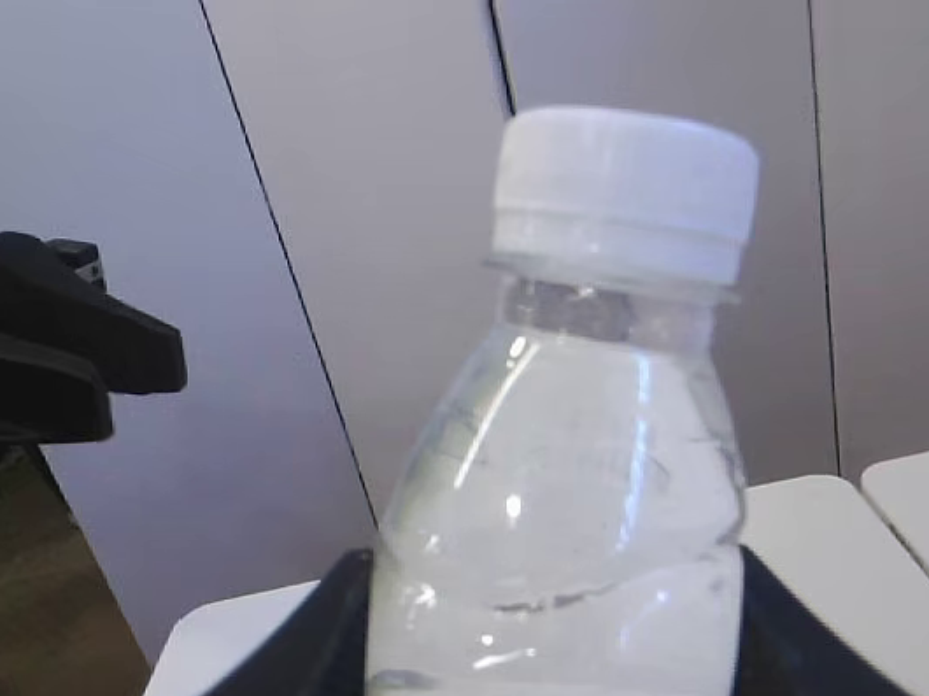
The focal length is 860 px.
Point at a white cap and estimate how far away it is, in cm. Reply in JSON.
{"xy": [617, 193], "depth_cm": 9.8}
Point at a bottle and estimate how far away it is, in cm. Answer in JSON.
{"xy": [554, 603], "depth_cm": 9.4}
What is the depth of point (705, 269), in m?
0.102
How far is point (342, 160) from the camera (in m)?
1.242
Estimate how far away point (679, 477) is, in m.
0.100
